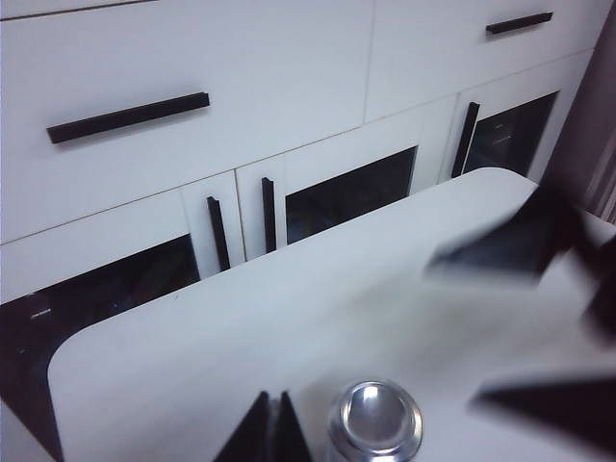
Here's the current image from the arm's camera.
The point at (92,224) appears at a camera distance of 43.5 centimeters.
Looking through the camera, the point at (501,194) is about 68.9 centimeters away.
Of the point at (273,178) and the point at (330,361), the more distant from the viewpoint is the point at (273,178).
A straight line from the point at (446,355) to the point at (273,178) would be 29.2 centimeters long.
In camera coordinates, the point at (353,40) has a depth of 52.0 centimeters.
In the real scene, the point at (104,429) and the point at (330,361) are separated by 22.0 centimeters, point to point.
